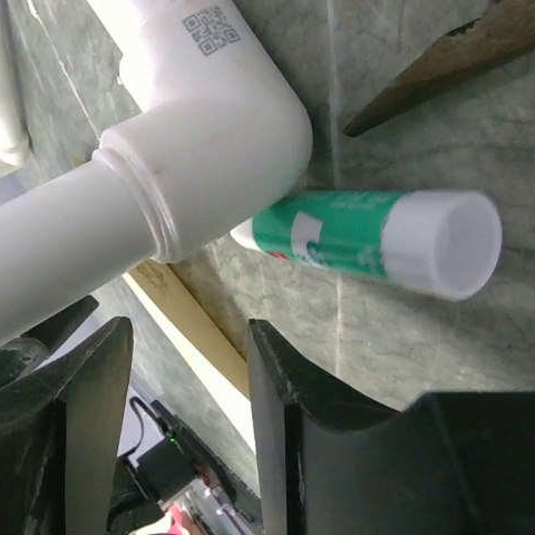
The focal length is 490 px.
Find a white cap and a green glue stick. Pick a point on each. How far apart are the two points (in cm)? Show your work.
White cap: at (441, 234), depth ≈ 8.4 cm
Green glue stick: at (408, 239), depth ≈ 8.8 cm
Offset across the image ≈ 0.4 cm
Depth offset = 8.8 - 8.4 = 0.4 cm
Distance = √(offset across the image² + depth offset²) = √(0.4² + 0.4²) = 0.6 cm
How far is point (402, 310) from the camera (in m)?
0.13
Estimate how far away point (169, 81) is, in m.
0.11
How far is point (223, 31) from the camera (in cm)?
11.3
